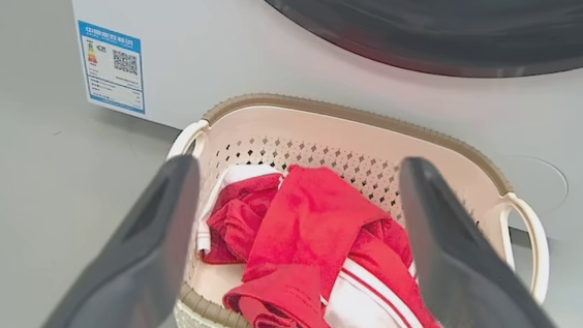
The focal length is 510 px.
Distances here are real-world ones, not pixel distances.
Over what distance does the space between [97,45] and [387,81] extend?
30.4cm

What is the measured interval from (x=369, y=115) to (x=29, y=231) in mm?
317

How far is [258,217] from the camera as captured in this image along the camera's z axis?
444 mm

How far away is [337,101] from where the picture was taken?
49.4 cm

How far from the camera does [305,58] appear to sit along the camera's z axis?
0.475m

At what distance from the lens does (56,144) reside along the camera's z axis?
0.502m

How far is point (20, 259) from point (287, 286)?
0.235 meters

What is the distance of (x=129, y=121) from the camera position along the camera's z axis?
0.543m

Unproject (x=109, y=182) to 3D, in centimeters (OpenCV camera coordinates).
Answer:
(-17.3, 1.7, 49.2)

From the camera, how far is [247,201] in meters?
0.453

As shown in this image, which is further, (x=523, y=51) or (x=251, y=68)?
(x=251, y=68)

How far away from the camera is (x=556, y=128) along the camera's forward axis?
467 millimetres

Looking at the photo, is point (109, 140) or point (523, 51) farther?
point (109, 140)

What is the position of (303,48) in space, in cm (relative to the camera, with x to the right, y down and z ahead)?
(1.2, -10.9, 46.9)

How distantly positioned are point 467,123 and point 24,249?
0.412m

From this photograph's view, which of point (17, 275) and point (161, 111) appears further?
point (161, 111)

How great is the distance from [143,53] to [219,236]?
0.209m

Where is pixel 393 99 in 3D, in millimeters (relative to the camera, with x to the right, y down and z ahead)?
(100, -62, 484)

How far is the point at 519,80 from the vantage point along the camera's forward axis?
436 millimetres

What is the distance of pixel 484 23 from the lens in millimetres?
369

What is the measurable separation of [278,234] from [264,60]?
174 millimetres
